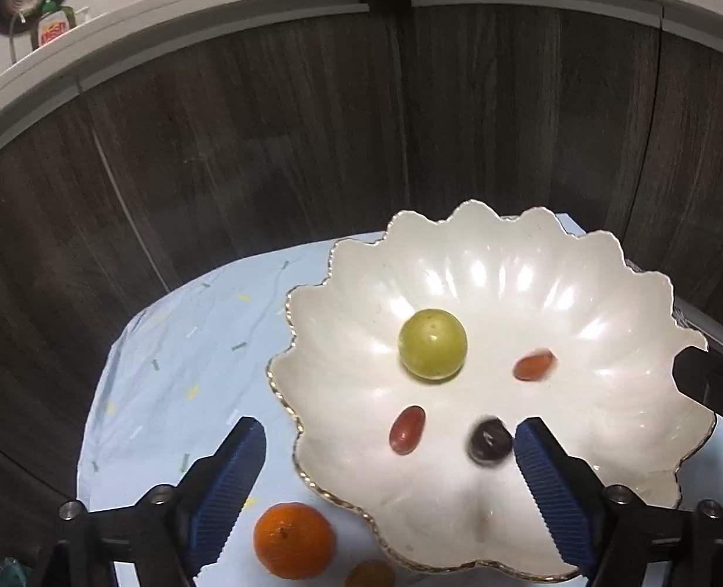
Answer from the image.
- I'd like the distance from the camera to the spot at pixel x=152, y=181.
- 356 mm.
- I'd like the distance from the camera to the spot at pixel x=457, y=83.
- 435 mm.
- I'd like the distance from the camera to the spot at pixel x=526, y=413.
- 213 mm.
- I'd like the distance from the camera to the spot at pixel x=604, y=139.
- 315 mm.
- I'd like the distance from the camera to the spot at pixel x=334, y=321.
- 259 mm.
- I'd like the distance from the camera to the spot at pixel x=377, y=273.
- 289 mm.
